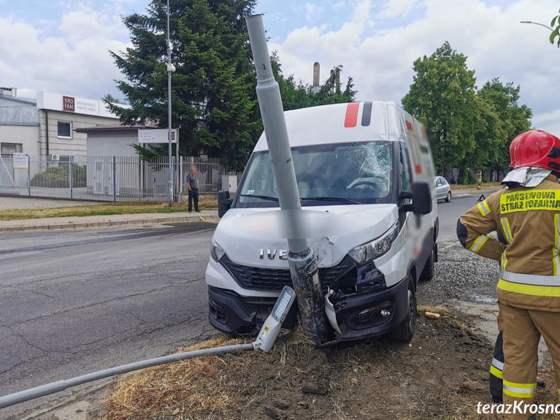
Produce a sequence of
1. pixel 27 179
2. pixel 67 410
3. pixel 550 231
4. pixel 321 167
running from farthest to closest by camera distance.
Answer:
pixel 27 179 → pixel 321 167 → pixel 67 410 → pixel 550 231

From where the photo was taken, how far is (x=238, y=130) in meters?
22.8

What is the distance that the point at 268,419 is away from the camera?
3072 millimetres

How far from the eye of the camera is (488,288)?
22.6ft

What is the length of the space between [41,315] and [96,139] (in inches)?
1006

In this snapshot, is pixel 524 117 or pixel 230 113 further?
pixel 524 117

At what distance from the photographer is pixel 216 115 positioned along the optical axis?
848 inches

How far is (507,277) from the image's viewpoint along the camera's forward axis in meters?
2.96

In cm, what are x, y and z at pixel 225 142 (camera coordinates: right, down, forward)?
(-270, -331, 2350)

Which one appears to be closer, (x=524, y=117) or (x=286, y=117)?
(x=286, y=117)

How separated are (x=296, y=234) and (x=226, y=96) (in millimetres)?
19300

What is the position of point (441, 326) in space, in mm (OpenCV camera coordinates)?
(1576, 1135, 4696)

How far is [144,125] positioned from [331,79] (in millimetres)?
13497

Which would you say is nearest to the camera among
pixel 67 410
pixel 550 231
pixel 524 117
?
pixel 550 231

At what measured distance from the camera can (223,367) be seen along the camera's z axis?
364 centimetres

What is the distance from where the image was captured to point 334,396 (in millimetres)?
3333

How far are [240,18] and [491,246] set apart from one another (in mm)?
22193

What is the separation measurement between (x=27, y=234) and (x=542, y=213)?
13.4 metres

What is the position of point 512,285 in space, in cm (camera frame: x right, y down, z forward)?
(140, 46, 291)

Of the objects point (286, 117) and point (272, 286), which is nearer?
point (272, 286)

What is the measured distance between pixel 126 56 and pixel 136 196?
6.50 metres

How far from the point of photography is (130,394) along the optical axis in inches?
132

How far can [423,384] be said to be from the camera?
11.6 ft
